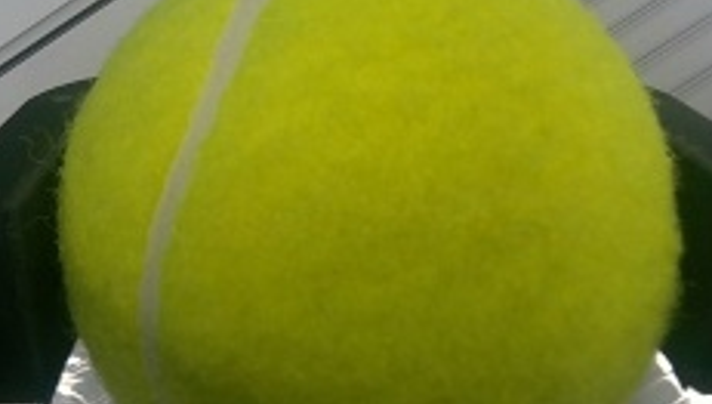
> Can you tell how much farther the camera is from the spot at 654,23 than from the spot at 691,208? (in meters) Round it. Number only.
0.08
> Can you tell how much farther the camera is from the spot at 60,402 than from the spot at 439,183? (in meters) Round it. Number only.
0.10
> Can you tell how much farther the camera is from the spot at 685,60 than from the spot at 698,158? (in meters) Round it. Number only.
0.08
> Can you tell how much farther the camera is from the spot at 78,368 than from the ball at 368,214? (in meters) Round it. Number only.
0.10
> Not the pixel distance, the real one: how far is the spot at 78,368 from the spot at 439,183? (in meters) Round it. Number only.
0.13
